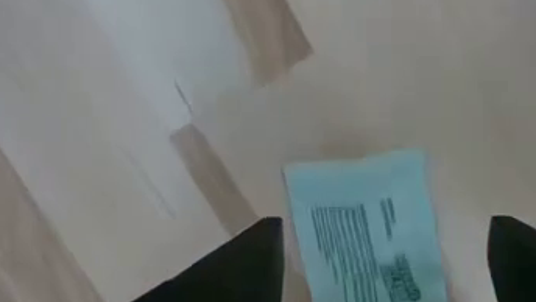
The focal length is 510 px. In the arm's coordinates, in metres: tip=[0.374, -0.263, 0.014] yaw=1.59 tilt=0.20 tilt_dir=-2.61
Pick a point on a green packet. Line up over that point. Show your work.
Green packet: pixel (360, 200)
Going straight down, the gripper lands at: (392, 227)
Offset right in the picture ≈ -0.008 m
Offset up in the picture ≈ 0.006 m
Picture right, in the arm's axes = (cos(yaw), sin(yaw)) = (cos(1.59), sin(1.59)) = (-0.019, 1.000)
Picture up, in the arm's axes = (-sin(yaw), cos(yaw)) = (-1.000, -0.019)
Move = offset right × picture right + offset up × picture up = -0.008 × (-0.019, 1.000) + 0.006 × (-1.000, -0.019) = (-0.006, -0.008) m
Target = tip + move = (0.374, -0.263) + (-0.006, -0.008) = (0.368, -0.271) m
Length of the move = √((-0.006)² + (-0.008)²) = 0.010 m
Lined up before moving (within 0.02 m)? 0.010 < 0.02, so yes
